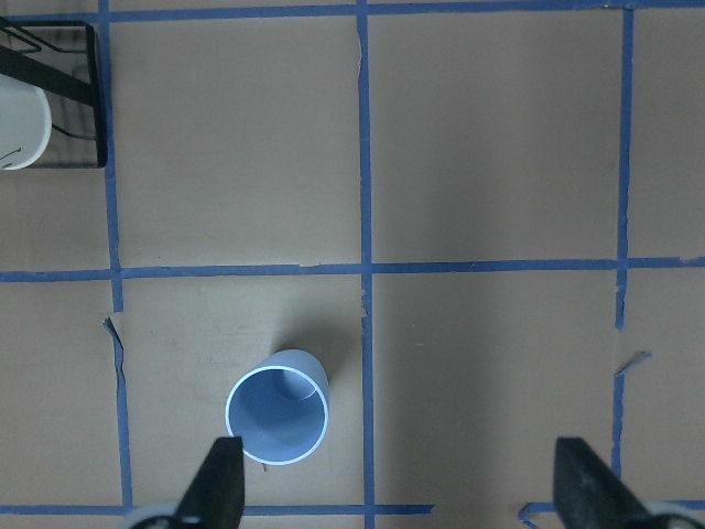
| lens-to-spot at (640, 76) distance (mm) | 468 |
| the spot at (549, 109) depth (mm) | 472 |
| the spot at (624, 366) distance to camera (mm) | 489 |
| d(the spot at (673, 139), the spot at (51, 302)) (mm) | 610 |
